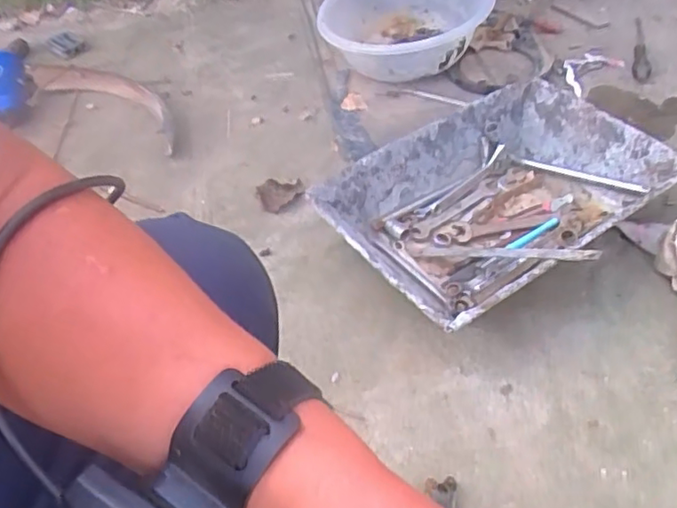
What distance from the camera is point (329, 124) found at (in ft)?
3.766

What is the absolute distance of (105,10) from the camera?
1.531 metres

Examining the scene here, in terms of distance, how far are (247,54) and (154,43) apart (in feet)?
0.871

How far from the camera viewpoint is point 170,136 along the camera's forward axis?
113.1 cm

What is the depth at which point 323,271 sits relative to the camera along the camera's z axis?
3.035 feet

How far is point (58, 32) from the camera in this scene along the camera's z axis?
146.8 centimetres

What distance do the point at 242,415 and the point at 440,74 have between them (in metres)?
1.073

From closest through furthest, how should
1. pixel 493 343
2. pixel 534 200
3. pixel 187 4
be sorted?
pixel 493 343 < pixel 534 200 < pixel 187 4

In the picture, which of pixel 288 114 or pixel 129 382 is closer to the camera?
pixel 129 382

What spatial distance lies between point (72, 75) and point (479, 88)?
2.776ft

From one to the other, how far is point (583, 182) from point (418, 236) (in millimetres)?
258

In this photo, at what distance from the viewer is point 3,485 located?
302 mm

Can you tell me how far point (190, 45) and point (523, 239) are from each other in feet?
3.067

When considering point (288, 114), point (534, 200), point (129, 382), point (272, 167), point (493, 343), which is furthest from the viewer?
point (288, 114)

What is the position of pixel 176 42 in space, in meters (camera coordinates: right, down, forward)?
(-0.383, -0.499, 1.433)

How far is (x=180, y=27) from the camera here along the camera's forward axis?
1479mm

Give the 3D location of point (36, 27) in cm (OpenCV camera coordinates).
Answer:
(-75.4, -56.5, 150.5)

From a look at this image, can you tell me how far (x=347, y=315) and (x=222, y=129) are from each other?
0.529m

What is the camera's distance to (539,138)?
0.992 metres

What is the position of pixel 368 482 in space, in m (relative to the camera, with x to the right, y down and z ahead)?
(0.010, 0.079, 0.209)

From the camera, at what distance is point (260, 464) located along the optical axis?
0.210 metres
